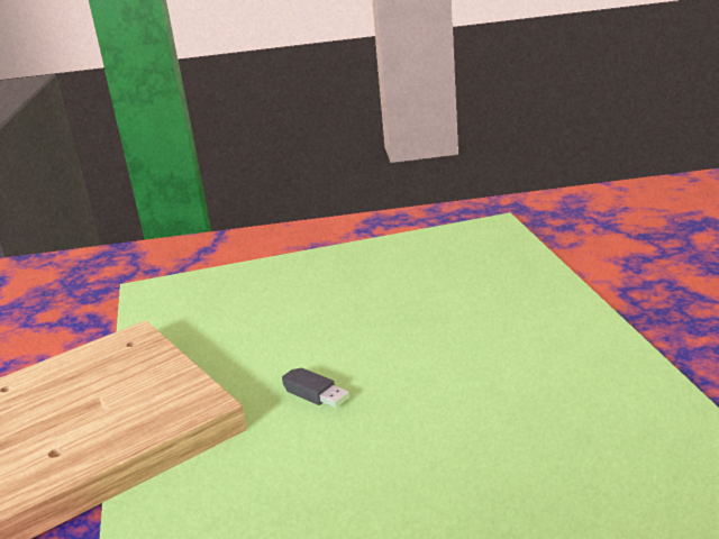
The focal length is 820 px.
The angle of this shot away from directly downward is 63°.
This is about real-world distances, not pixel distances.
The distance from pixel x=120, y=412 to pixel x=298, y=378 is 0.100 metres.
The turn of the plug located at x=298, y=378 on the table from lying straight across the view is 40°.
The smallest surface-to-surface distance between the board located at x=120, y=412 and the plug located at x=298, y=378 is 0.035 metres.
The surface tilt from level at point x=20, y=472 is 0°.
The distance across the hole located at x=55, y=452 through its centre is 0.008 metres.
